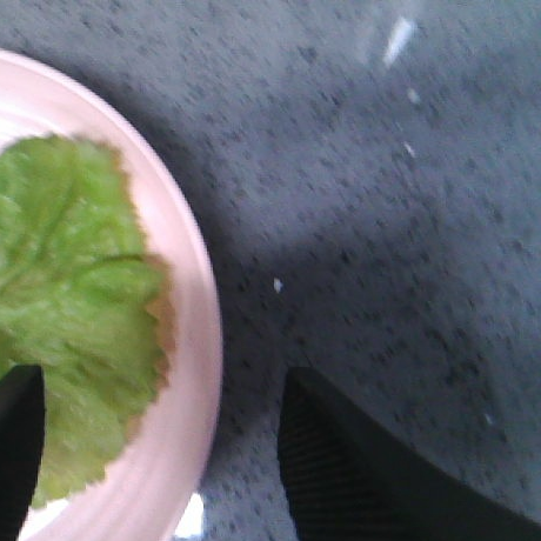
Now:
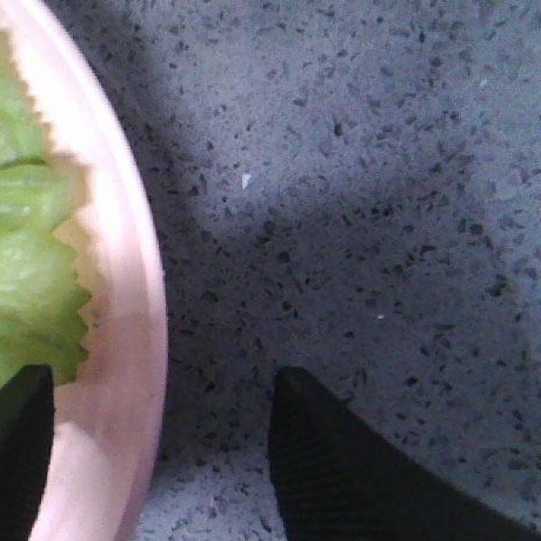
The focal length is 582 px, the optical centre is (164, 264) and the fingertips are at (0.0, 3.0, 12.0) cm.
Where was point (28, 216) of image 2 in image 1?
[128, 293]
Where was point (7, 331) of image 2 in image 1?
[100, 373]
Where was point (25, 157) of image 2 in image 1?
[126, 253]
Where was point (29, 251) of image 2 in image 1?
[126, 317]
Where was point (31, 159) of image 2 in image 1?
[131, 255]
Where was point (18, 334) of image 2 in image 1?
[108, 376]
